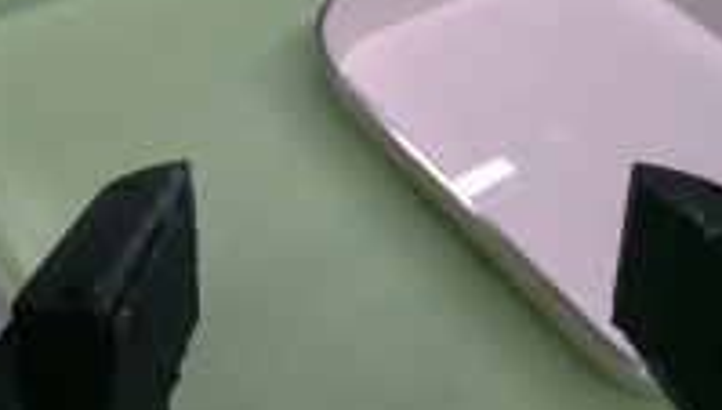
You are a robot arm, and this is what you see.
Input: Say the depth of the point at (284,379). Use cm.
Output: approx. 17.8 centimetres
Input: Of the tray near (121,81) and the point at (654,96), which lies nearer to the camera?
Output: the tray near (121,81)
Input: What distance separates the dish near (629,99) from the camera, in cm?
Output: approx. 25.4 centimetres
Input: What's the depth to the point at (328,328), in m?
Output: approx. 0.188 metres
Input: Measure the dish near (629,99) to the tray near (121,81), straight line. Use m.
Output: approx. 0.158 metres
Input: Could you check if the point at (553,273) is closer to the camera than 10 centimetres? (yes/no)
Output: no
